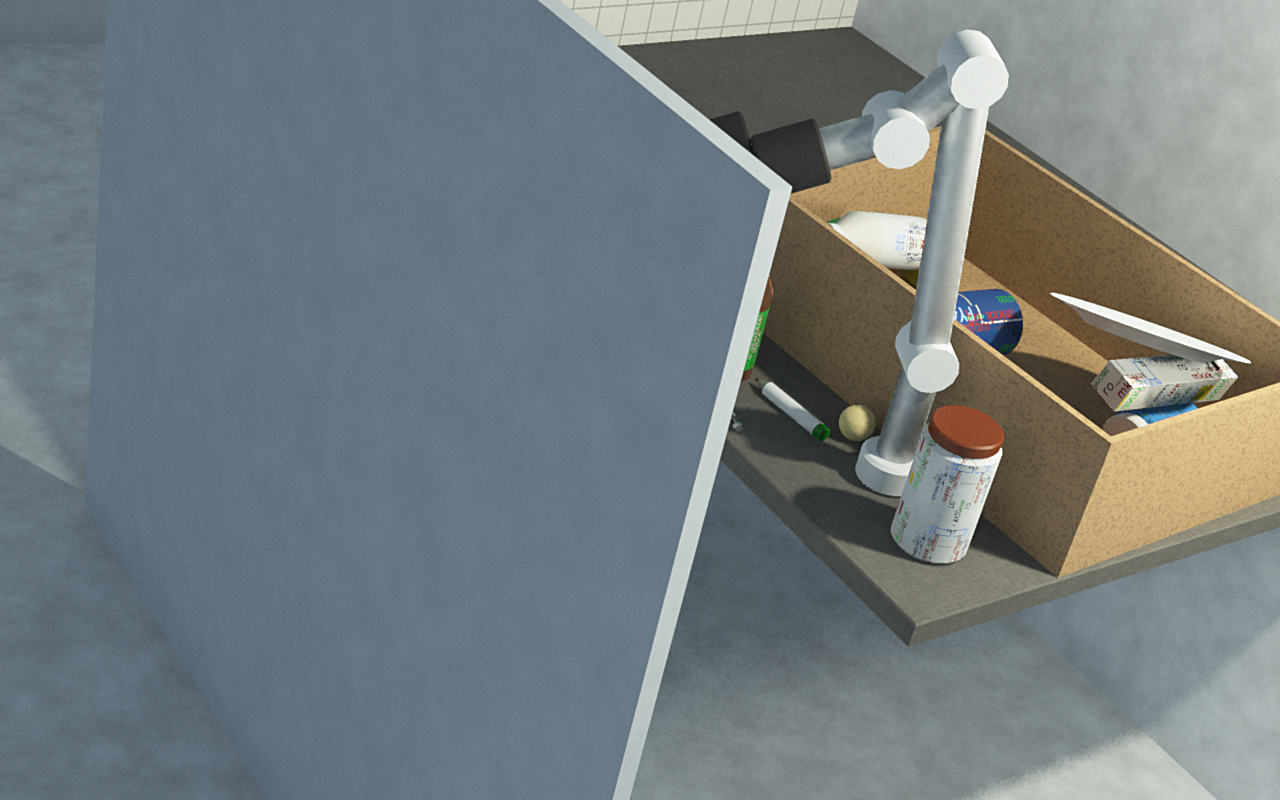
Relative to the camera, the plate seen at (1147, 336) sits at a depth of 2.03 m.
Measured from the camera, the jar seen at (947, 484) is 1.88 m away.
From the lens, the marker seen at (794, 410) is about 2.11 m away.
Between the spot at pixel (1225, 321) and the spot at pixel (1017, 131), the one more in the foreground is the spot at pixel (1225, 321).
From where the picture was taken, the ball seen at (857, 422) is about 2.08 m away.
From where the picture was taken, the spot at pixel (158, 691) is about 2.55 m away.
